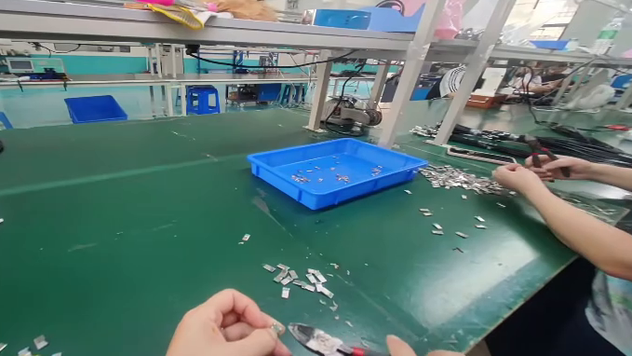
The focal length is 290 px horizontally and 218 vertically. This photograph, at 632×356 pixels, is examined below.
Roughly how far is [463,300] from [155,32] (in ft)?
2.218

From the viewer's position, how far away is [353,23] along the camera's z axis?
668mm

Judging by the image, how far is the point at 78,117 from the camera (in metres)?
2.334

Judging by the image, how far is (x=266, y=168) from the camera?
64.5 centimetres

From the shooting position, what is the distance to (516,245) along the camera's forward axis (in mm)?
589

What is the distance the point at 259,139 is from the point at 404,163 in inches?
17.84

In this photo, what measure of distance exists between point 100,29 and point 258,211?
1.652 ft

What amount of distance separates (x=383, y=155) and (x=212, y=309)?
0.720 m

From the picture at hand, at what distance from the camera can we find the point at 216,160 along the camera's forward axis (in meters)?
0.746

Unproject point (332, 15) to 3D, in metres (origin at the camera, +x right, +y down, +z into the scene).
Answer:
(0.042, -0.513, 0.660)

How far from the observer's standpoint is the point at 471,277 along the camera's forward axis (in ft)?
1.605

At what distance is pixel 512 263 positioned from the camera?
1.771 ft

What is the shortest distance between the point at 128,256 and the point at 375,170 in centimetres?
61.1

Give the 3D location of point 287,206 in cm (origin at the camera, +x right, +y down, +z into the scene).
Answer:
(-6.0, 7.3, 58.6)

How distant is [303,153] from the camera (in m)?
0.811

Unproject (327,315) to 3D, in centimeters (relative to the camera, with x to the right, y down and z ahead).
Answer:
(0.7, 20.9, 37.7)

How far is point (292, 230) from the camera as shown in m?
0.519
